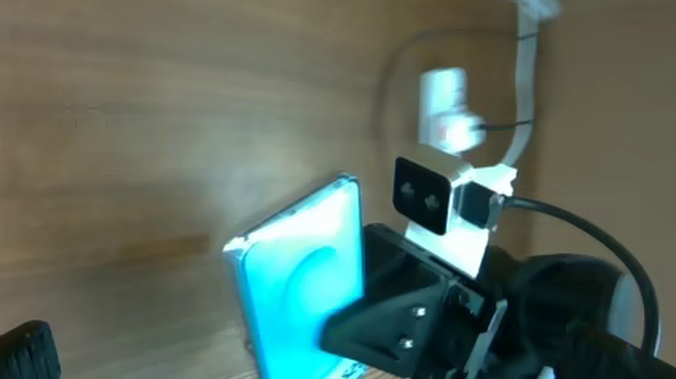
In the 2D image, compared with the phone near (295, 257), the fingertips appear lower.
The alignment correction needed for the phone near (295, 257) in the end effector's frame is 0.7 centimetres left and 6.7 centimetres down.
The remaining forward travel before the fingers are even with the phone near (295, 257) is 11.9 centimetres.
